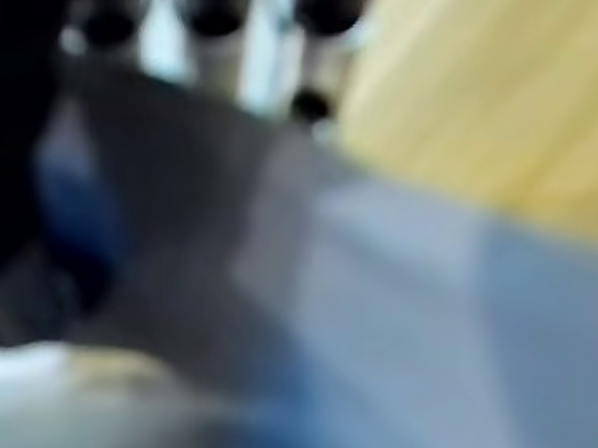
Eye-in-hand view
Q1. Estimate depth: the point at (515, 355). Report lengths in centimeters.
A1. 14.1 cm.

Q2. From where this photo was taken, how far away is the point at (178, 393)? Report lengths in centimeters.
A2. 11.4 cm.

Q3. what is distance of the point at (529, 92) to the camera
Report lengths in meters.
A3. 0.228 m.

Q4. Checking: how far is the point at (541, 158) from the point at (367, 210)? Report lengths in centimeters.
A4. 12.5 cm.

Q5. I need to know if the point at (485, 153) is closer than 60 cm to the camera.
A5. Yes.

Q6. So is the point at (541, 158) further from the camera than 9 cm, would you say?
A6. Yes.

